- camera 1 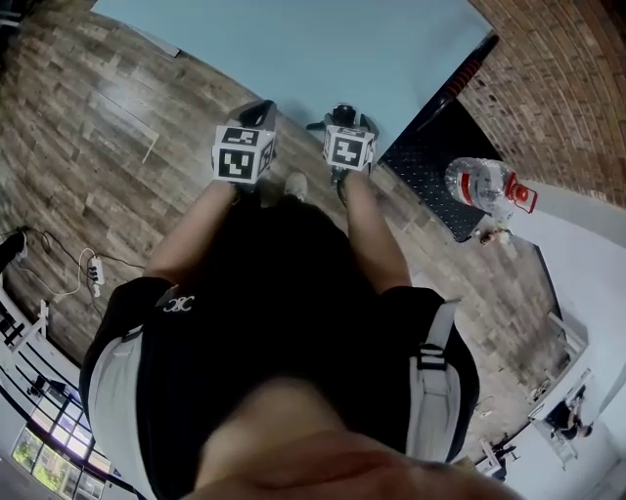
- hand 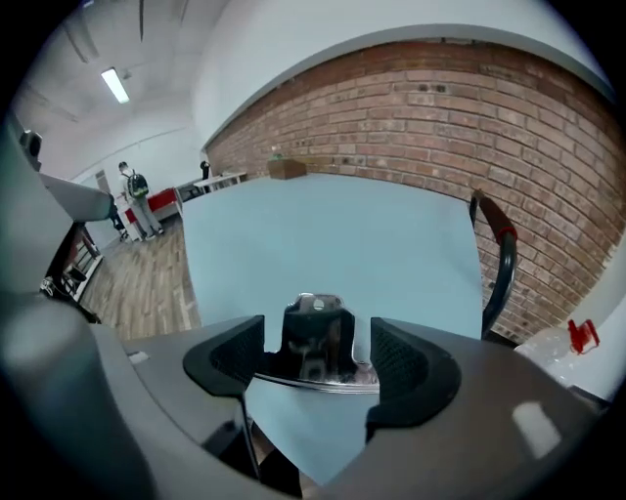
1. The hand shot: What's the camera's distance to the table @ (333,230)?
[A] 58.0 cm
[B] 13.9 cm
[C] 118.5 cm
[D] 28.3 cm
[D] 28.3 cm
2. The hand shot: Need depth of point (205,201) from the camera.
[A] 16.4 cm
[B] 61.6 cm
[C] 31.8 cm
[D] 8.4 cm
[B] 61.6 cm
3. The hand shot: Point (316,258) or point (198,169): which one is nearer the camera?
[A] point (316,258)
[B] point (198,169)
[A] point (316,258)
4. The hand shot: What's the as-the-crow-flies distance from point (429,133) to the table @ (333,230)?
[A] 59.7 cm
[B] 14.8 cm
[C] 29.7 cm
[A] 59.7 cm
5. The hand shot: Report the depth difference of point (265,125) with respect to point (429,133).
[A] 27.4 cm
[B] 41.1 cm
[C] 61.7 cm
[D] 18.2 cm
[C] 61.7 cm
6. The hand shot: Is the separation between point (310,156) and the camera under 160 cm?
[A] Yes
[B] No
[A] Yes
